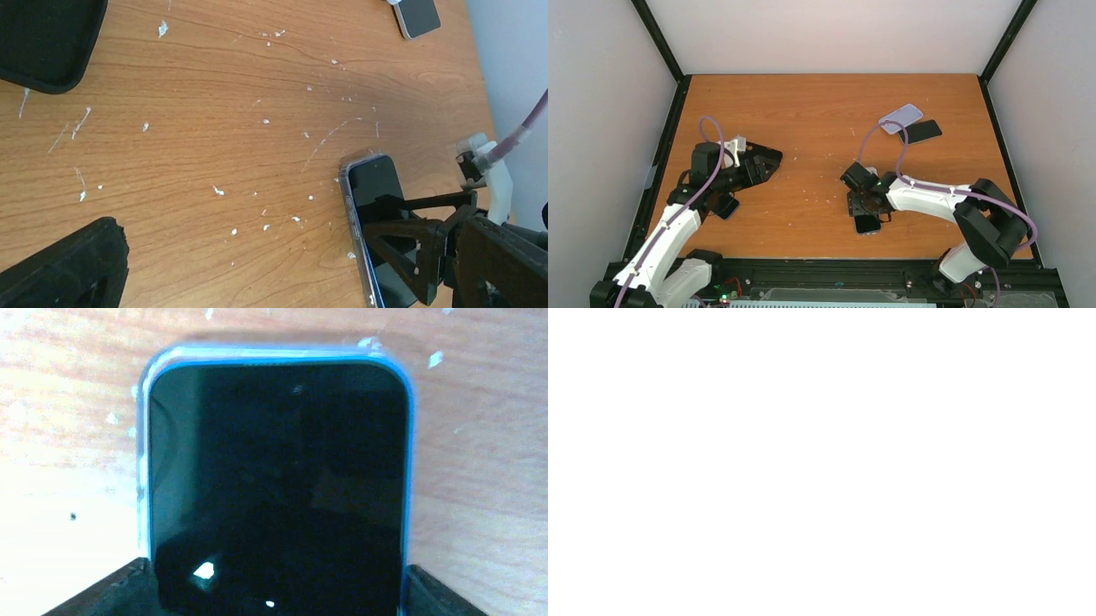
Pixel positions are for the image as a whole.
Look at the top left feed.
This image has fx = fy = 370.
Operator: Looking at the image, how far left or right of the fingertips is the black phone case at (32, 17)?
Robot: left by 14.0 cm
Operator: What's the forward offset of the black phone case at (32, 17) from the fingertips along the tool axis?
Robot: 12.7 cm
